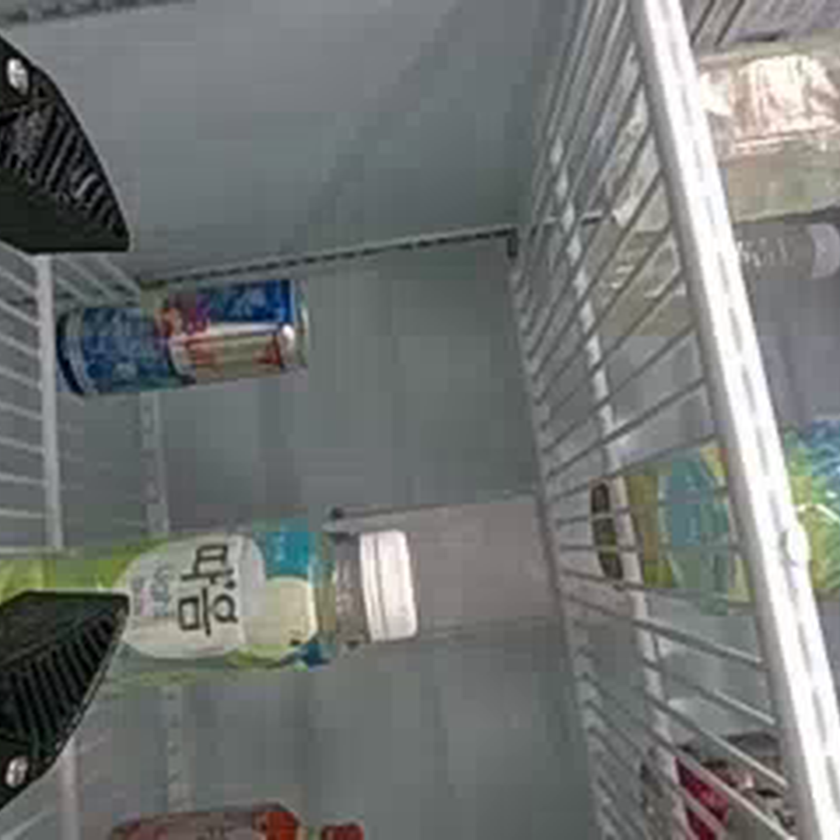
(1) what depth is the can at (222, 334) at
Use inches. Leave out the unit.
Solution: 16.0
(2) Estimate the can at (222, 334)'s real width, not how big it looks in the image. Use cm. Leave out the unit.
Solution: 4.7
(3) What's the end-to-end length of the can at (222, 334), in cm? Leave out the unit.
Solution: 13.5
